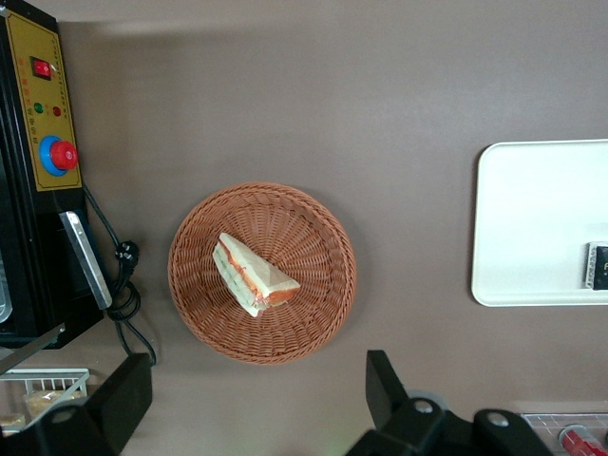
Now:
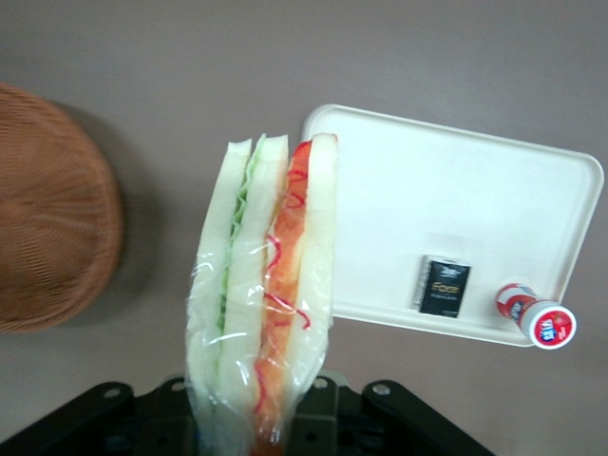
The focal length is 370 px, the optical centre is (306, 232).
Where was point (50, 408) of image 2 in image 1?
[298, 420]
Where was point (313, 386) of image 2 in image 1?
on the gripper
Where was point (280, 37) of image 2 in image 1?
[447, 102]
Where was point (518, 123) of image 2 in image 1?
out of view
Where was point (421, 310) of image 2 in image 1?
[594, 287]
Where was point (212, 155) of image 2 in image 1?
[405, 199]
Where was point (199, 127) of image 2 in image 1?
[393, 181]
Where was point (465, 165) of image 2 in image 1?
out of view
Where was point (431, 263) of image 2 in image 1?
[597, 248]
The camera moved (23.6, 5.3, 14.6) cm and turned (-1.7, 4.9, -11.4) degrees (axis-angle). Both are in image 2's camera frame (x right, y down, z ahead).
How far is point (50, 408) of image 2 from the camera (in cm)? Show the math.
Match in image 1: (298, 420)
Lens distortion: small
Corrected for the turn = (298, 420) rotated by (1.7, -4.9, 11.4) degrees = (231, 400)
Parallax in x = 231 - 50 = 181 px
Pixels from centre = 231 - 306 = -75 px
Depth = (focal length × move right - pixels from centre × move ahead) / parallax = (370 × 23.6 - (-75) × 14.6) / 181 = (8732 - (-1095)) / 181 = 9827 / 181 = 54.3 cm
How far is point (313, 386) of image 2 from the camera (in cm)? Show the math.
Match in image 1: it moves with the camera, so can't triangulate
Depth ≈ 11.6 cm
